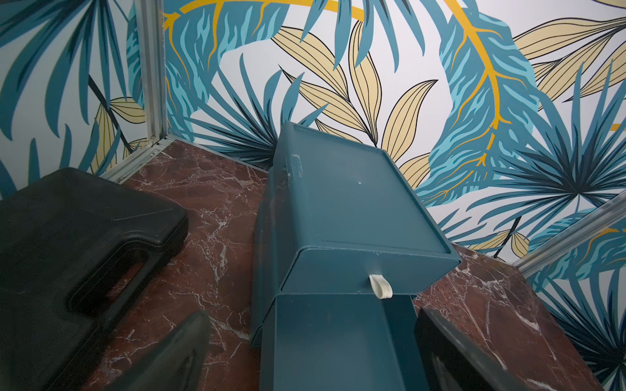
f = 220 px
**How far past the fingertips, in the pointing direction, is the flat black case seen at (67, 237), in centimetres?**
14.6 cm

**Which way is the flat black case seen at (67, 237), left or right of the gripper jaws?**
left

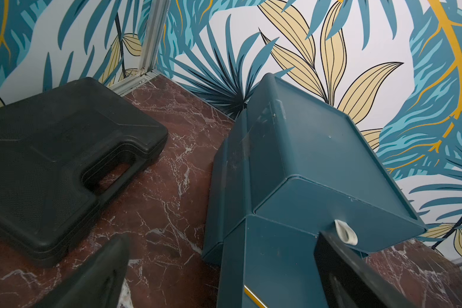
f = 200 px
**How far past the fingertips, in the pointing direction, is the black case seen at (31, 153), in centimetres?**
14.1 cm

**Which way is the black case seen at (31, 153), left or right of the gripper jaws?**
left

